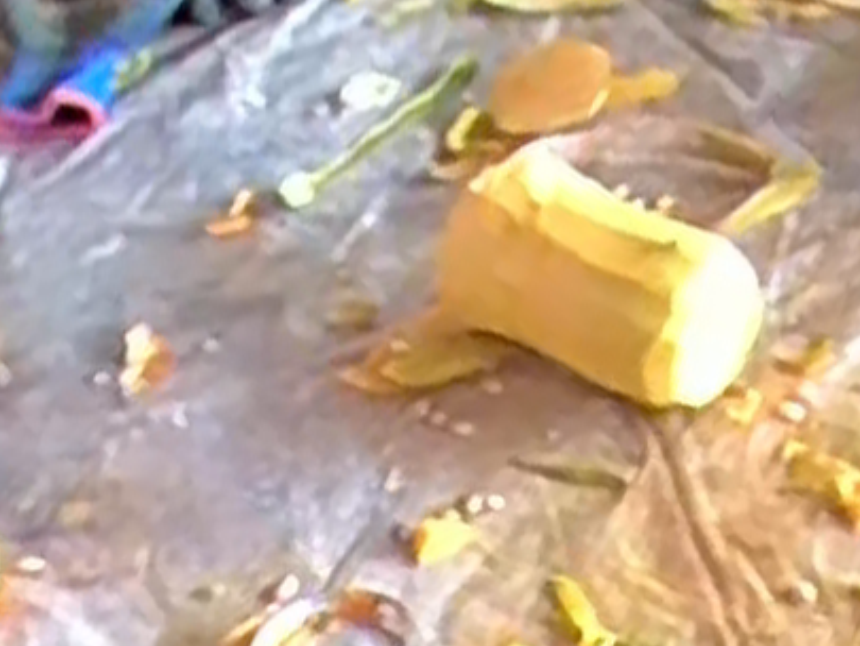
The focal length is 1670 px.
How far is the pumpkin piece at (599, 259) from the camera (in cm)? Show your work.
Opposite edges: (453, 205), (745, 364)
Real size ≈ 15.1 cm
Size in the image = √((745 − 453)² + (364 − 205)²) = 332 px
Depth = focal length × real size ÷ size in the image = 1670 × 15.1 ÷ 332 = 76.0 cm
